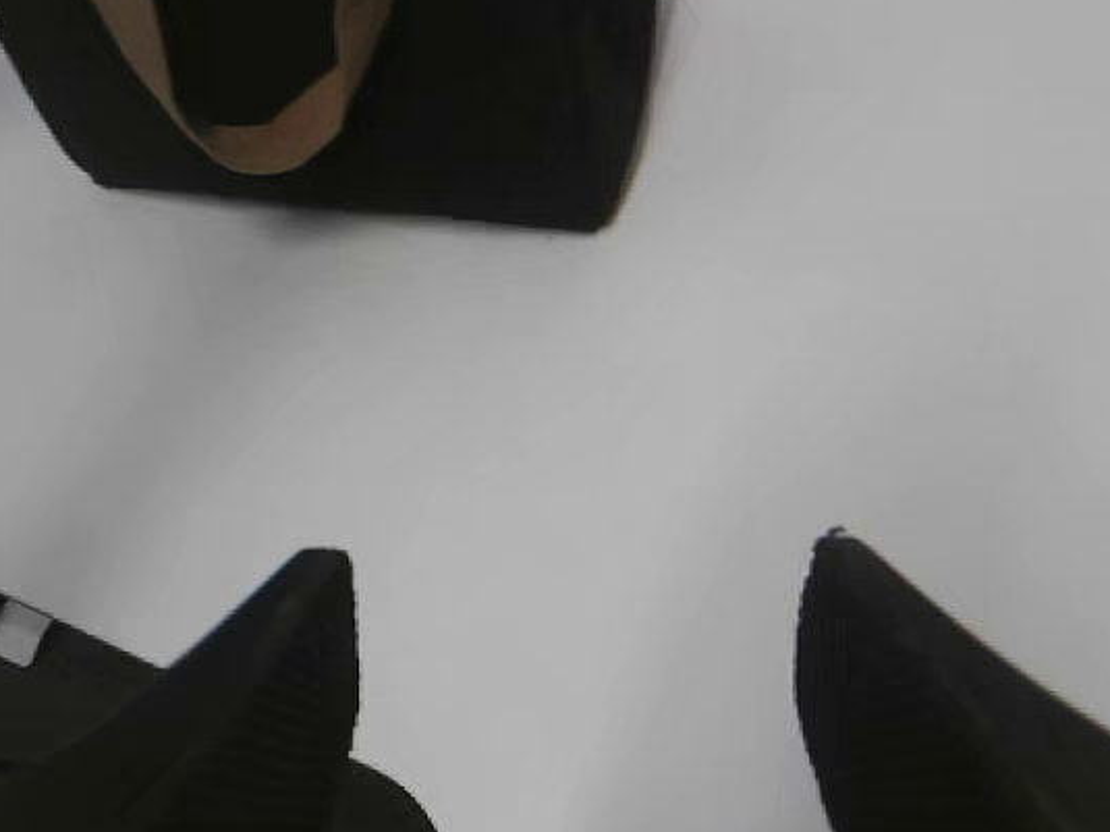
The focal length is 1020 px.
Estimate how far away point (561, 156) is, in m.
0.404
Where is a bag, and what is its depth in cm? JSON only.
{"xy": [480, 100], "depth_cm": 38.2}
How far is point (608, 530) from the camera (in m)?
0.375
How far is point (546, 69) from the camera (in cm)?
37.2
